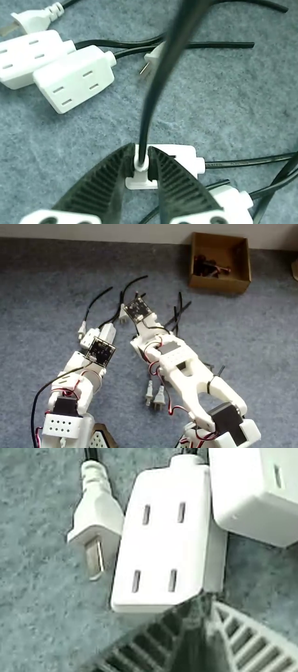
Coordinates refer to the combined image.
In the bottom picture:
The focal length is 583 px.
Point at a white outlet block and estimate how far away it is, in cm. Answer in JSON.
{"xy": [162, 548], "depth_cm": 17.5}
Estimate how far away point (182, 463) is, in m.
0.193
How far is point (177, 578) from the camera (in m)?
0.169
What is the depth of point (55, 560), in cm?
21.5
